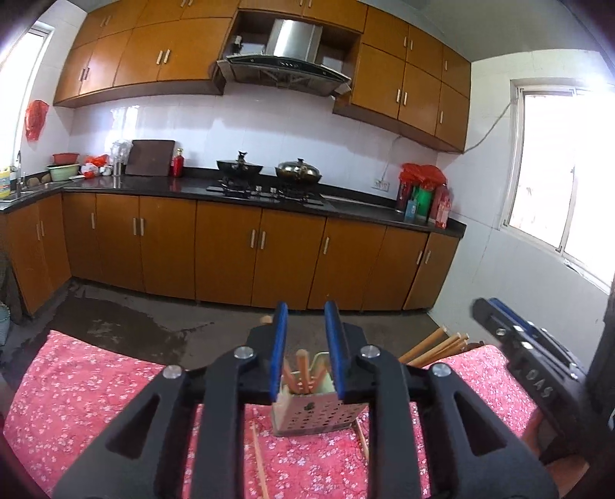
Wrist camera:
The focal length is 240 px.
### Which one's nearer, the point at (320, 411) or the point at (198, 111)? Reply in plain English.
Looking at the point at (320, 411) and the point at (198, 111), what sits nearer the lens is the point at (320, 411).

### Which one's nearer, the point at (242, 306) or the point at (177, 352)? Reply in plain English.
Looking at the point at (242, 306) and the point at (177, 352), what sits nearer the lens is the point at (177, 352).

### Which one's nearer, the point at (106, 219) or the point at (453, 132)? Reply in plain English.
Looking at the point at (106, 219) and the point at (453, 132), what sits nearer the lens is the point at (106, 219).

